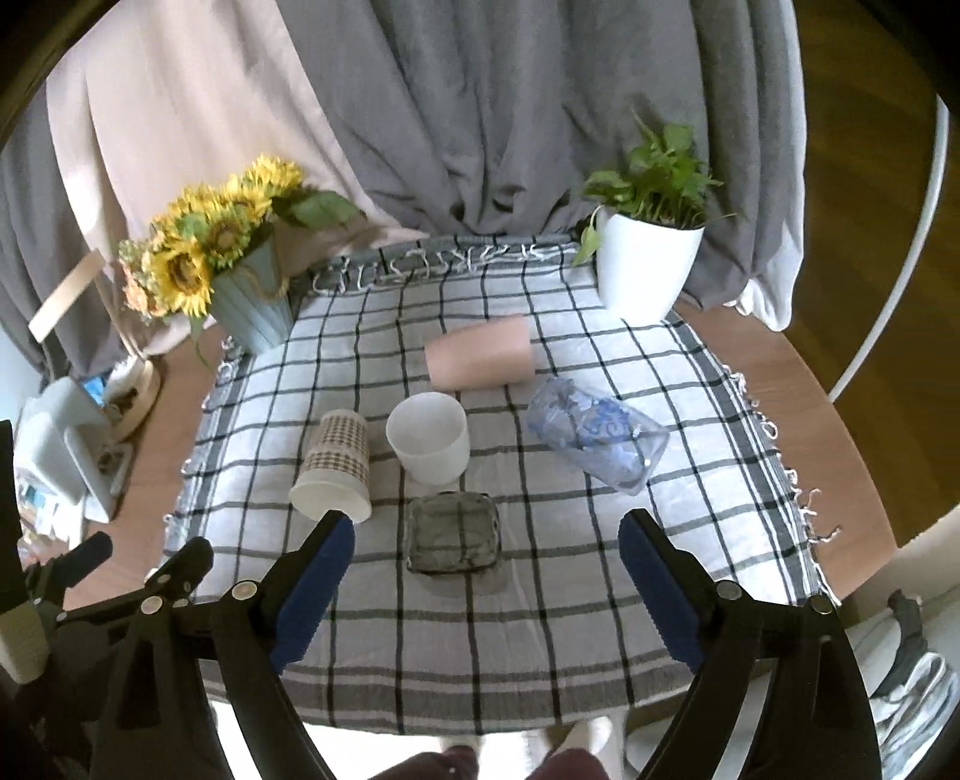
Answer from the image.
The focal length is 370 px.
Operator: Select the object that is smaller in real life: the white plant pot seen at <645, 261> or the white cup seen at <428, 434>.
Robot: the white cup
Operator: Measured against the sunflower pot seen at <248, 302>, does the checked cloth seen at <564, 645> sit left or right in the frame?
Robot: right
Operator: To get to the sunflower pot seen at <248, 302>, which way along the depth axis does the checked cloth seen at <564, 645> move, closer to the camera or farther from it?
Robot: farther
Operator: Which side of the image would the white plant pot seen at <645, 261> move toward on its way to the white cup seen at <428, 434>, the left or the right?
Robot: left
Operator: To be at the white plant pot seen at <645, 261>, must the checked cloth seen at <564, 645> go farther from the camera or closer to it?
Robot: farther
